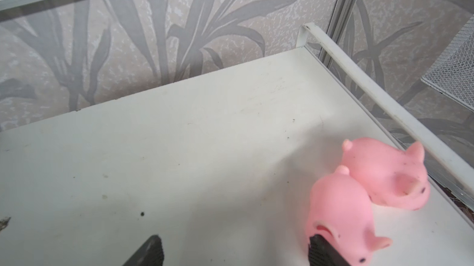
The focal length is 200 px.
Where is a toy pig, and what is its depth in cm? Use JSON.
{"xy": [389, 171], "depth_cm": 10.8}
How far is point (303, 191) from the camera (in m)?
0.13
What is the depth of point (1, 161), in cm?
14.7
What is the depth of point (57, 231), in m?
0.12
